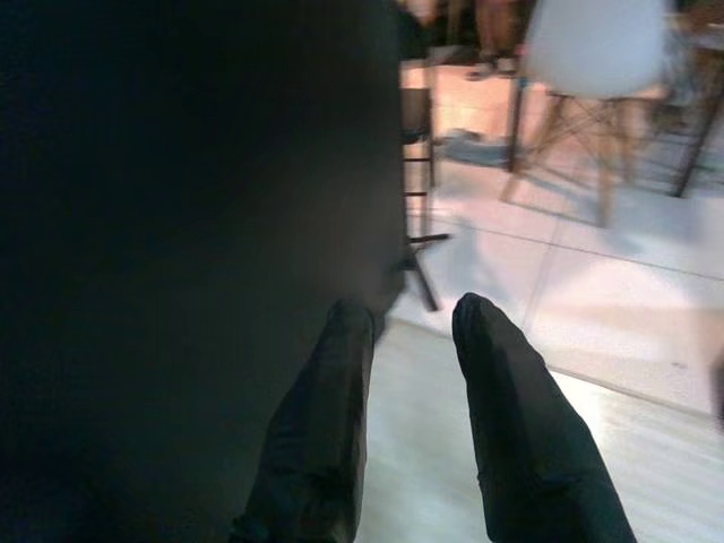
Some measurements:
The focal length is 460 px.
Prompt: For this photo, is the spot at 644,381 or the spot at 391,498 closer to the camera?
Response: the spot at 391,498

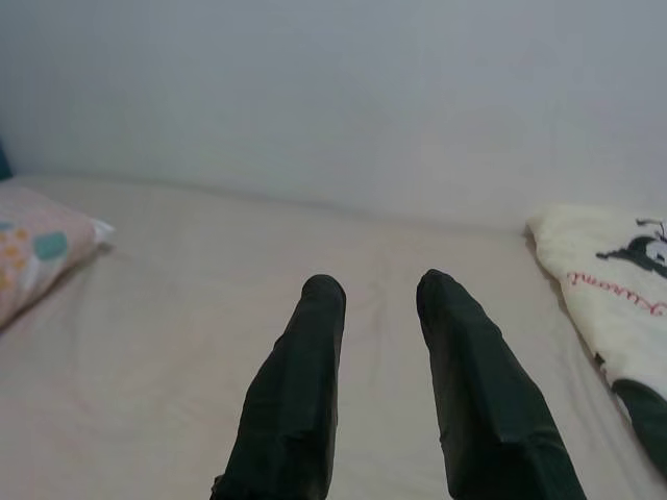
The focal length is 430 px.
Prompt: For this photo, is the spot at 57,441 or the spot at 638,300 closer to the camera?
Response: the spot at 57,441

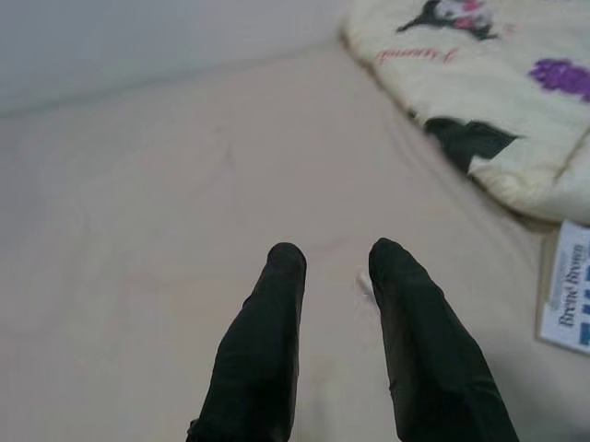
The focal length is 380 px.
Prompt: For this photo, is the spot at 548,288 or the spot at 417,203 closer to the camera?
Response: the spot at 548,288

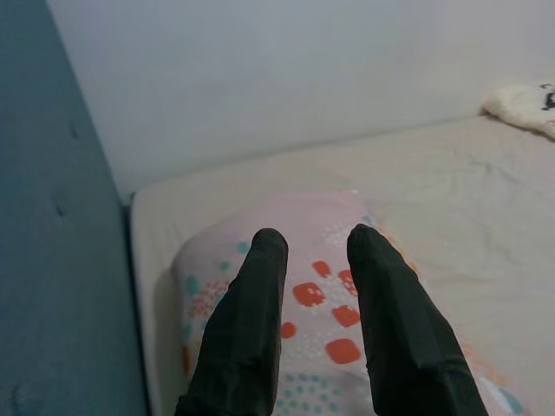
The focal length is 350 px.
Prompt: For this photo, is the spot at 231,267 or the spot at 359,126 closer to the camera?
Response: the spot at 231,267

